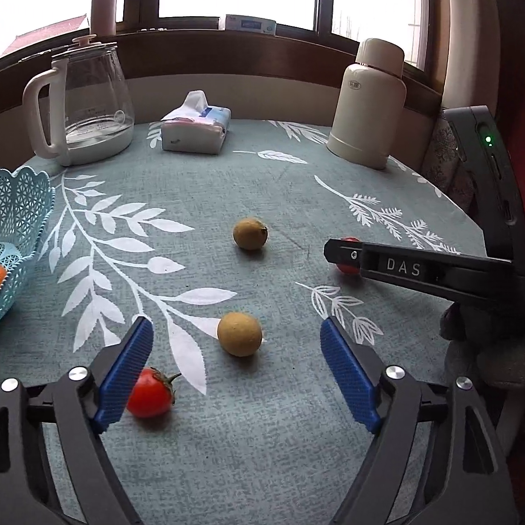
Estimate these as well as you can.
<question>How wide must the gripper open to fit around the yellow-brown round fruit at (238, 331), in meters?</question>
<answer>Approximately 0.026m</answer>
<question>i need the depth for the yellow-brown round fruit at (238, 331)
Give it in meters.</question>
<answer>Approximately 0.145m</answer>
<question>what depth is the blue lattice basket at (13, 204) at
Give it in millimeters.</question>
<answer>Approximately 201mm</answer>
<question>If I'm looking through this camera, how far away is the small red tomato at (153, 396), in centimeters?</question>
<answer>Approximately 11.0cm</answer>
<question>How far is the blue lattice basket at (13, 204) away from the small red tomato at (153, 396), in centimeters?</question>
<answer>Approximately 24.6cm</answer>
